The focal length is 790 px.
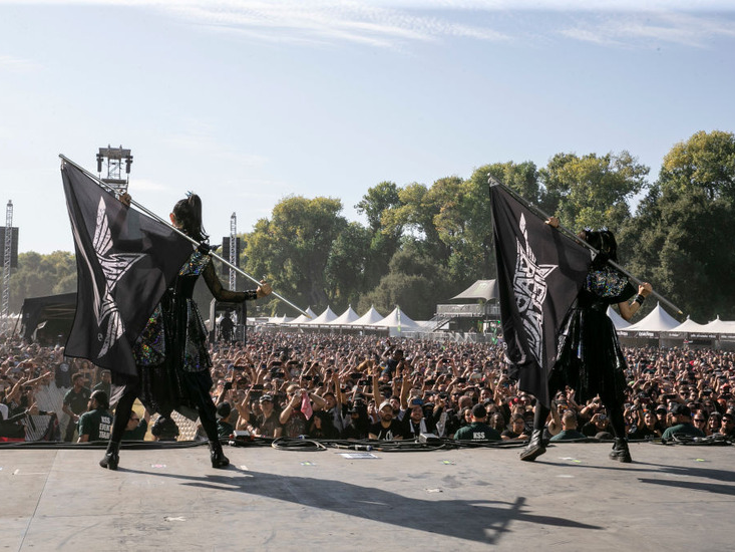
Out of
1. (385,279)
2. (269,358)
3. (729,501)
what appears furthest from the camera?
(385,279)

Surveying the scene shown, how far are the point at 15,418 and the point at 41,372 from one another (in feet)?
27.7

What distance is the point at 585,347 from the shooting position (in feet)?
17.9

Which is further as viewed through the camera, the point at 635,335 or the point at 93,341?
the point at 635,335

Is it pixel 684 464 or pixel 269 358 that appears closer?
pixel 684 464

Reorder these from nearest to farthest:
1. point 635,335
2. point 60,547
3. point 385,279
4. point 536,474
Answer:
point 60,547
point 536,474
point 635,335
point 385,279

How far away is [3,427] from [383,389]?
531 cm

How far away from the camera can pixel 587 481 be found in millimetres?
4627

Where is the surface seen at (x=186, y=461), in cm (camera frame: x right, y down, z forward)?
(-117, 119, 509)

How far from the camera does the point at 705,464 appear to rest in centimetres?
536

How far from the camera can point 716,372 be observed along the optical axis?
20582 millimetres

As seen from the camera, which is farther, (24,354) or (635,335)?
(635,335)

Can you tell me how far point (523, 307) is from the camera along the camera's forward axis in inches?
223

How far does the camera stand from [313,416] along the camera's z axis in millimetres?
8846

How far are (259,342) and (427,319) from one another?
42663 millimetres

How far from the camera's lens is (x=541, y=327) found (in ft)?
18.1

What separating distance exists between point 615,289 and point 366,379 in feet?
27.9

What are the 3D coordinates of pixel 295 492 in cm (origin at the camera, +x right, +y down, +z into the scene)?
(-38, 112, 412)

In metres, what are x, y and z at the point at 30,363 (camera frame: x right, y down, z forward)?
(-6.91, 1.80, 16.21)

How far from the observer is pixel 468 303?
236 ft

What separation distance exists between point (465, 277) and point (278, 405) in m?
71.3

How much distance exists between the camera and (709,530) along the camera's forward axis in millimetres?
3446

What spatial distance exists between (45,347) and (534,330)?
25.8m
